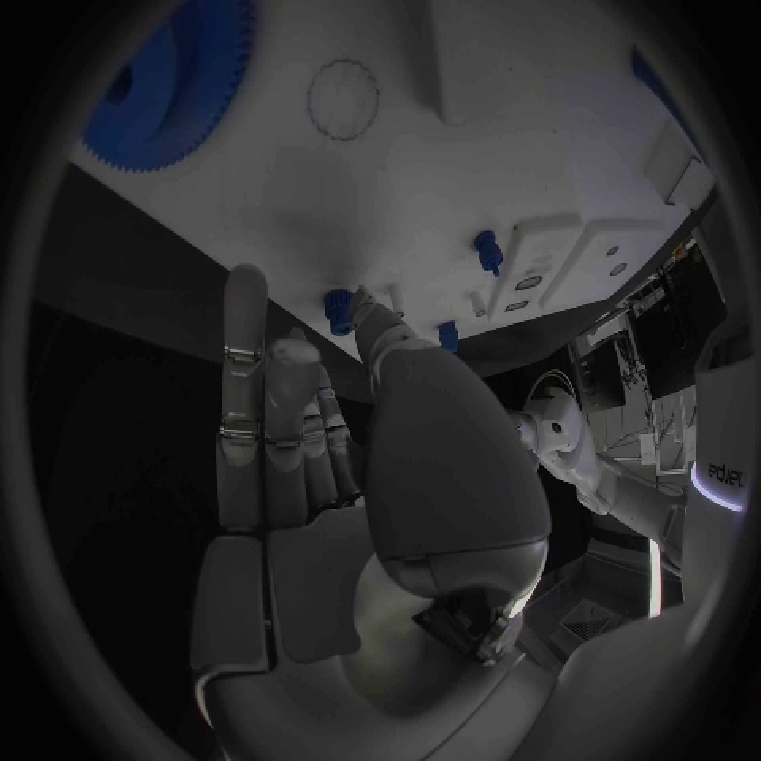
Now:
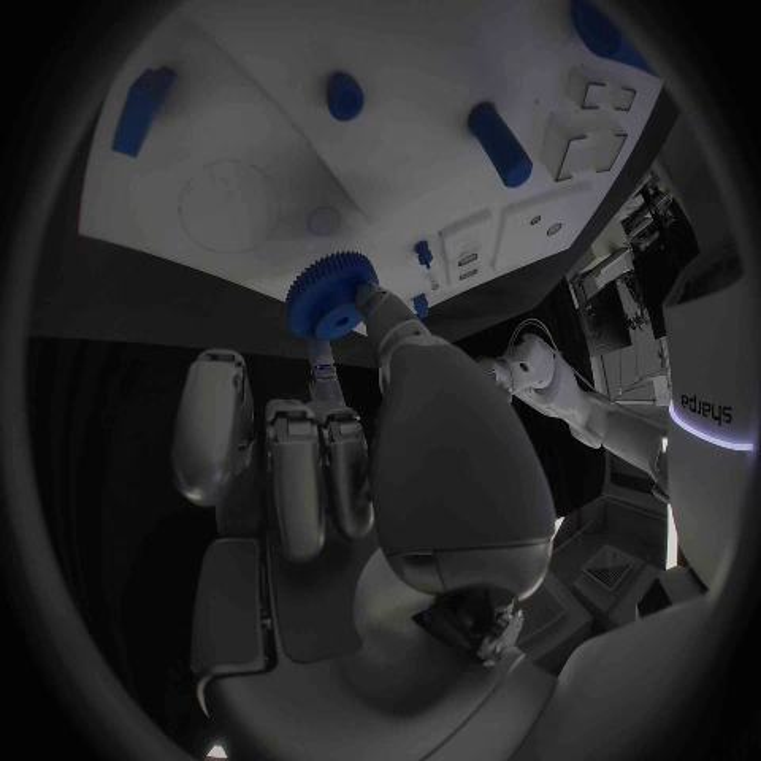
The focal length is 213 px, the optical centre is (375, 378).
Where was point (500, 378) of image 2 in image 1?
[525, 437]
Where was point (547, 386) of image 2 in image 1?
[573, 449]
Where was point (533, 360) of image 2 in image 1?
[567, 421]
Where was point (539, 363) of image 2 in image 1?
[572, 425]
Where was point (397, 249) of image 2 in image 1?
[453, 237]
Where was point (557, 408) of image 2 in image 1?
[576, 474]
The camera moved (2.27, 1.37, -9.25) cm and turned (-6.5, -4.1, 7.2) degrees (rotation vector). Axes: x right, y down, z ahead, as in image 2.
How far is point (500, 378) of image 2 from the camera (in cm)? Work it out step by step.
Match in image 1: (525, 437)
Lens distortion: too large to triangulate
Estimated depth ≈ 35.3 cm
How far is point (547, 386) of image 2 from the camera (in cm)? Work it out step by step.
Match in image 1: (573, 449)
Lens distortion: too large to triangulate
Estimated depth ≈ 34.9 cm
